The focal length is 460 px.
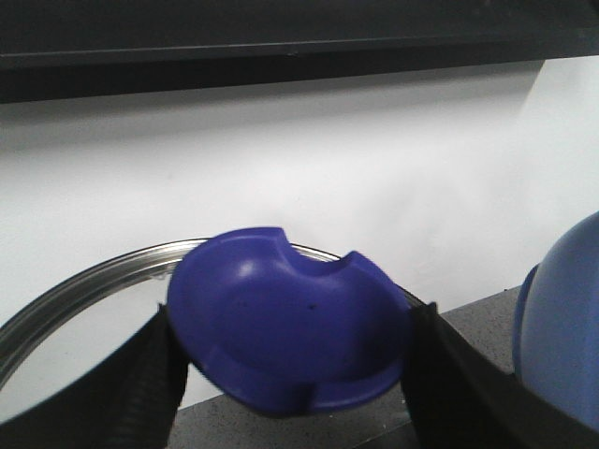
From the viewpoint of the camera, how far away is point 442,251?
0.503 meters

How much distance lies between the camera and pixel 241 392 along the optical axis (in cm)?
9.7

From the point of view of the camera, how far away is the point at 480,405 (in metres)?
0.074

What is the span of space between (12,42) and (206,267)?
16.0 cm

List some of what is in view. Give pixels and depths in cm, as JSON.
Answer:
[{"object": "lighter blue bowl", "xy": [562, 327], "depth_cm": 17.2}]

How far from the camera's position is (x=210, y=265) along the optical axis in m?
0.125

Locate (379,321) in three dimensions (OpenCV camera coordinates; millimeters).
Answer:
(21, 30, 121)

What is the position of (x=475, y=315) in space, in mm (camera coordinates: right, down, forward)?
(209, 130, 551)

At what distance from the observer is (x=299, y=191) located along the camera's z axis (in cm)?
38.5

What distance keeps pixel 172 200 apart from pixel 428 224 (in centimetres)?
26.5

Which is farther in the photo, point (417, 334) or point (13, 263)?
point (13, 263)

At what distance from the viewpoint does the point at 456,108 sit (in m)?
0.428

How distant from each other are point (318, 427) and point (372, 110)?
0.281m

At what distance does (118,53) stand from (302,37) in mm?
101

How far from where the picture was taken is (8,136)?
0.272 m

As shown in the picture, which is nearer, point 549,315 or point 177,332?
point 177,332

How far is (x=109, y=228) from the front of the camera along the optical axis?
32.2 cm

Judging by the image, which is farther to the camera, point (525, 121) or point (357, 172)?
point (525, 121)
